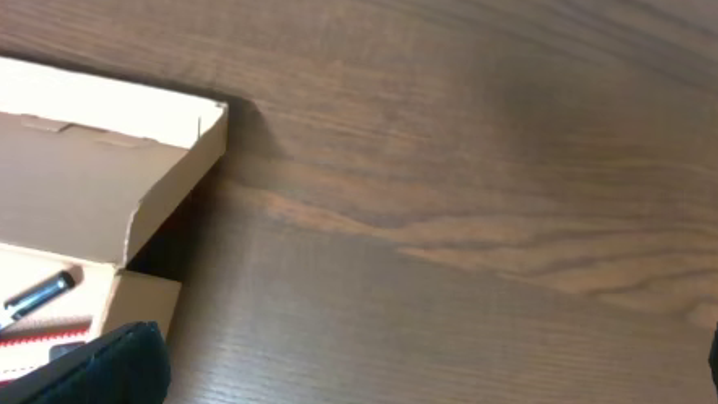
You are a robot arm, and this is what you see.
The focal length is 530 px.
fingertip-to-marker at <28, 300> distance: 14.5 inches
